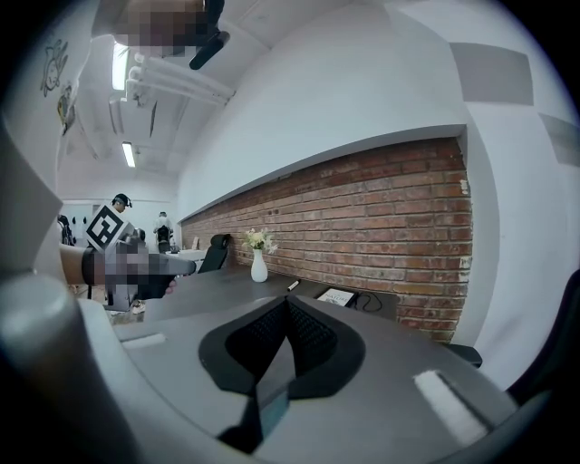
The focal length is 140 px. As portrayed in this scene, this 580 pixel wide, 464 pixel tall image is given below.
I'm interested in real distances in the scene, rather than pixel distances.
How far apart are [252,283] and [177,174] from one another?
531.8cm

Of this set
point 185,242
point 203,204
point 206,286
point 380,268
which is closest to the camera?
point 380,268

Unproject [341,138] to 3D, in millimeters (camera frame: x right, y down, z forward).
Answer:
(237, -411, 519)

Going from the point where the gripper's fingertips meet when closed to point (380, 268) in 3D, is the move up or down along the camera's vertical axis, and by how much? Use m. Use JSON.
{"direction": "down", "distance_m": 0.127}

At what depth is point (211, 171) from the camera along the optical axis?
5.093 feet

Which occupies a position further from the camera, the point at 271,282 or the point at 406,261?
the point at 271,282

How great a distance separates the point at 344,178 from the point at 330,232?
0.300m

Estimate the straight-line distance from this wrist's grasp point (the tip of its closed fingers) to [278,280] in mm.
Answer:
769

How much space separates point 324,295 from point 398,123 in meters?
0.786

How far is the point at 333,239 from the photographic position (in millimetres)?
713

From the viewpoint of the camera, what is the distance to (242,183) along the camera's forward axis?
1045 mm

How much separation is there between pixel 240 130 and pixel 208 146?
1.000m

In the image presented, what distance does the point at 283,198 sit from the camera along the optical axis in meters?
0.940

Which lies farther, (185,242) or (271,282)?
(185,242)

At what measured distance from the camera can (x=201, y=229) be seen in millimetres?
2252

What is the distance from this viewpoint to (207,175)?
1.664 meters

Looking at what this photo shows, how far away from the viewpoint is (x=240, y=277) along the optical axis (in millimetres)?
881

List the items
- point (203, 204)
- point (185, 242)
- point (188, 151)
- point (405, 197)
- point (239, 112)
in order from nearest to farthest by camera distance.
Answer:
point (405, 197)
point (239, 112)
point (203, 204)
point (188, 151)
point (185, 242)

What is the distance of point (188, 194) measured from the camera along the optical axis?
244.2 centimetres

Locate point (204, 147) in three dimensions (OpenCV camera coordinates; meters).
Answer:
(-1.399, -1.391, 1.869)

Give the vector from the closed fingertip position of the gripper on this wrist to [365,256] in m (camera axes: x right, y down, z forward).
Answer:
(0.383, 0.076, 0.496)

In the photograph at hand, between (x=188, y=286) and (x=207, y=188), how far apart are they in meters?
1.402

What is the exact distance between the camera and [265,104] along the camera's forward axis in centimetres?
85.7

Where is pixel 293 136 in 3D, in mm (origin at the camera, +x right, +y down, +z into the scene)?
(30, -538, 692)

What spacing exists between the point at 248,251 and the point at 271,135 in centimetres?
97.1

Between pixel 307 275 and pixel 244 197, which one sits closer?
pixel 307 275

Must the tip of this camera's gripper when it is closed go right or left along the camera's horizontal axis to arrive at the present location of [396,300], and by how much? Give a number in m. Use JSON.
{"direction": "right", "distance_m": 0.462}
